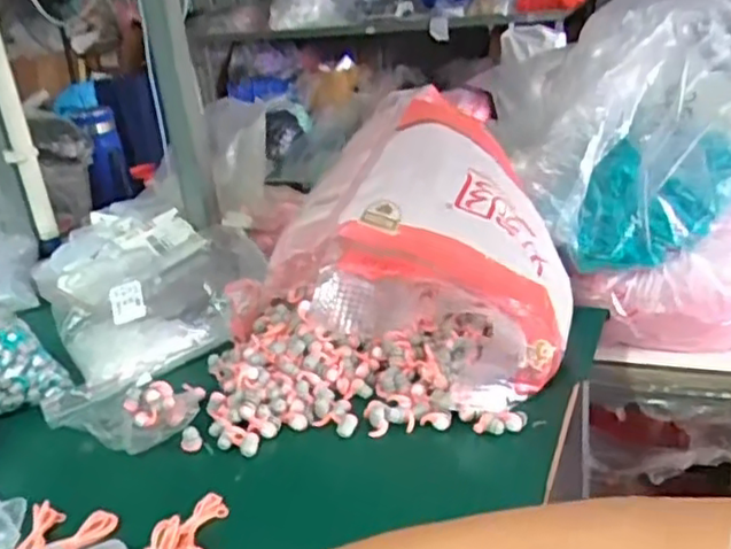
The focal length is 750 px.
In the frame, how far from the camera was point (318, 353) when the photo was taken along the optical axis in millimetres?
676

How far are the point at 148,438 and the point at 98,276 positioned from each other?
0.264 meters

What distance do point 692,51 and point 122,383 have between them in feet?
2.239

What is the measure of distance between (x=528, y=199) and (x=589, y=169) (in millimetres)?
68

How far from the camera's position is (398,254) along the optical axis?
635 millimetres

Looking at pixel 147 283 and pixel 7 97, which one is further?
pixel 7 97

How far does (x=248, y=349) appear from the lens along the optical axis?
693mm

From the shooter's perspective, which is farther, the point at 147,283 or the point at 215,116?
the point at 215,116

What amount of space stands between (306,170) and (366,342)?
0.561m

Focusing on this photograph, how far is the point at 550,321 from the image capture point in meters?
0.637

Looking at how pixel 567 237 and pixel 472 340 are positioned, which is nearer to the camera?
pixel 472 340

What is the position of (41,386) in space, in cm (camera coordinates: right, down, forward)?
(-29.8, 10.3, 69.4)

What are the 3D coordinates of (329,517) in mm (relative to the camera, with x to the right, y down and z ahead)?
(-28, 190, 590)

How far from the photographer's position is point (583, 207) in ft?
2.548

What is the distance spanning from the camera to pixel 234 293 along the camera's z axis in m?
0.712

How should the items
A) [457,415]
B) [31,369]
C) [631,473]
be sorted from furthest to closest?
[631,473]
[31,369]
[457,415]

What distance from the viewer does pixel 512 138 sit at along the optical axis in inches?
44.84

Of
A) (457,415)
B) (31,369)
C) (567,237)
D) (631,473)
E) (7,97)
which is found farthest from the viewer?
(7,97)

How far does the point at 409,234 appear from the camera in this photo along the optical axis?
639 millimetres

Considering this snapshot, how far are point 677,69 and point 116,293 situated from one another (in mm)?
633

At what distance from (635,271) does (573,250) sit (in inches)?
2.62

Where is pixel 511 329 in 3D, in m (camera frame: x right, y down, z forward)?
(0.116, 0.044, 0.602)

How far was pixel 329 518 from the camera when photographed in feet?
1.932
